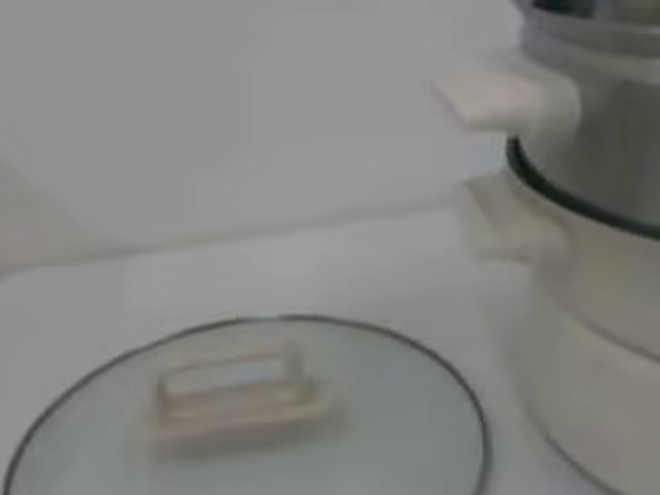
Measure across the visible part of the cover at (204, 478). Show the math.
True span ~ 27.0 cm
Opposite edges: (4, 494), (485, 457)
Apparent span = sqrt((485 - 4)**2 + (494 - 457)**2) = 482 px
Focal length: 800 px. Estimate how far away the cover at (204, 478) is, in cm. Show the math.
Depth = focal length * true span / apparent span = 800 * 27.0 / 482 = 44.8 cm
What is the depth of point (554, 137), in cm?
31.9
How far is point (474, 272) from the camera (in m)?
0.60
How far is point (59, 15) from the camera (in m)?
0.63
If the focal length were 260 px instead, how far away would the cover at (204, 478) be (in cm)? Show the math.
Depth = focal length * true span / apparent span = 260 * 27.0 / 482 = 14.6 cm
